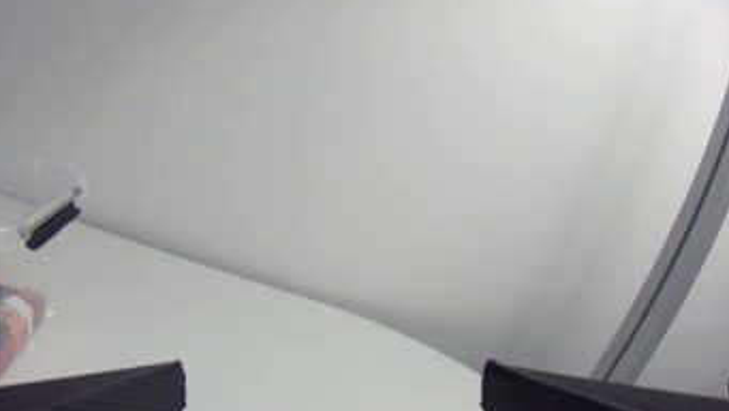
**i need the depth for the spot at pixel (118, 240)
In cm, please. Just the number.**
70.9

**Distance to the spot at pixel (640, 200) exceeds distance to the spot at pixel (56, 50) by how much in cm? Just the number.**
17.9

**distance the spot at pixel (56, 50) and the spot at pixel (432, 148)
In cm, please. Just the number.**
63.3

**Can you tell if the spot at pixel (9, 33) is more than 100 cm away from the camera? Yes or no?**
No

